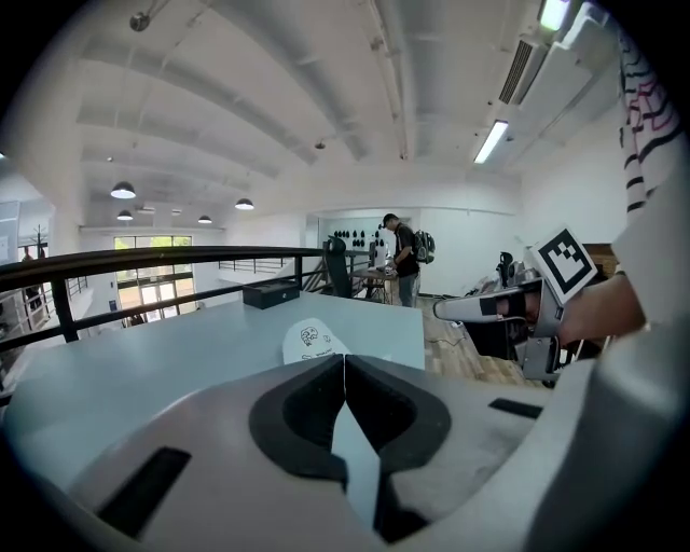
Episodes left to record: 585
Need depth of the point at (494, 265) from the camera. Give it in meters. 3.15 m
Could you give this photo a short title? Gripper view of a bright workshop
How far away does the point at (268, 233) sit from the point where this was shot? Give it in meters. 5.29 m
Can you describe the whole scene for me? A fisheye view looks past dark gripper jaws toward a pale tabletop with a dark box and a white piece bearing a line drawing. Behind it, a person with a backpack stands by a table in a bright white room with a curved-looking ceiling and hanging lamps. On the right, someone's arm is next to a device with a black-and-white square marker.
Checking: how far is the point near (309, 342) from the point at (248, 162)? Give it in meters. 5.30 m
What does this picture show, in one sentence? It shows a wide-angle view from a gripper over a pale table beside a black railing, with a person wearing a backpack standing in the background of a large white room.
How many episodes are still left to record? 585 episodes
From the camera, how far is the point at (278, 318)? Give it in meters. 0.56 m
